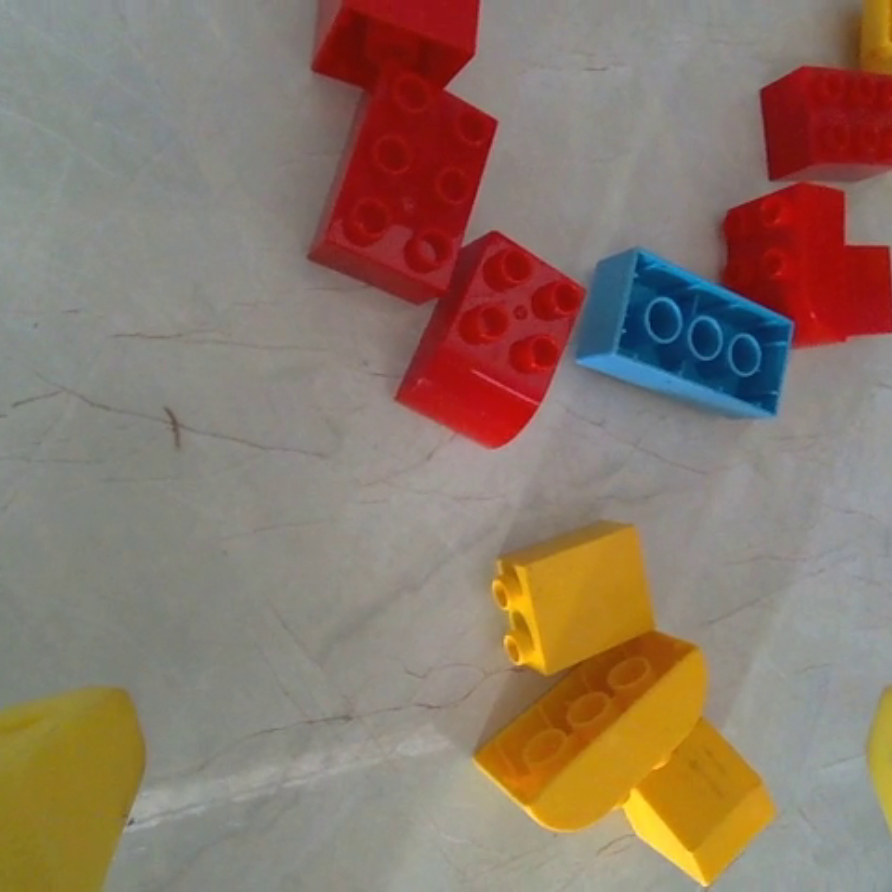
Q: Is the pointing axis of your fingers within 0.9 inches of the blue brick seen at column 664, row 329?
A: No
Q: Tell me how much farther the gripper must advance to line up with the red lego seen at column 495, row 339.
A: 10.5 centimeters
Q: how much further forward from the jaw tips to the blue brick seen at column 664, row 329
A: 13.6 centimeters
